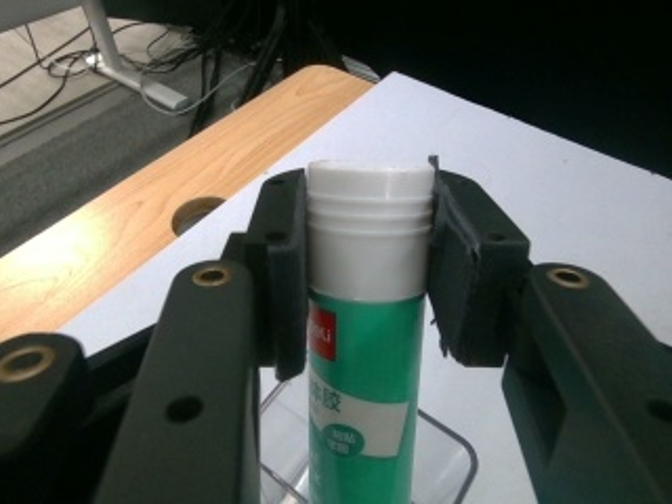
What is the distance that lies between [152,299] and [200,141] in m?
0.18

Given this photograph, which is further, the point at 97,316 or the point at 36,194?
the point at 36,194

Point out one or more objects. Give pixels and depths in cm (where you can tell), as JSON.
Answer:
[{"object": "clear plastic organizer", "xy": [446, 463]}, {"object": "glue stick", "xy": [364, 389], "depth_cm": 10.3}]

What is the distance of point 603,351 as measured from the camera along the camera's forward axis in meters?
0.06

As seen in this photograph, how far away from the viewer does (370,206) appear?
3.84 inches

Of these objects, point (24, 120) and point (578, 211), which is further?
point (24, 120)

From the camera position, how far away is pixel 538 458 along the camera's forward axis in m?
0.07

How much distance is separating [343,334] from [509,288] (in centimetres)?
3.7

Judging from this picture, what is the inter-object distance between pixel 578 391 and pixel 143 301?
26.4 centimetres

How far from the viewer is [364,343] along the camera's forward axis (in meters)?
0.10

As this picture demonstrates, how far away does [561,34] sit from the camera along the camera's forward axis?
0.75 meters

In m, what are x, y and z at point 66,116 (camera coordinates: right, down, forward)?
(-0.880, -0.442, 1.474)

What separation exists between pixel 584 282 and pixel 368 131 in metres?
0.34

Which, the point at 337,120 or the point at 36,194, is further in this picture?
the point at 36,194

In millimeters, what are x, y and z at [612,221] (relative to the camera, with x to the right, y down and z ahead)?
(205, -23, 337)

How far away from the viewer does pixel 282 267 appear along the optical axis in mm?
81

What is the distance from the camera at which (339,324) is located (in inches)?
4.02

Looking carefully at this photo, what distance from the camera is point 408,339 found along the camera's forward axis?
10.4cm
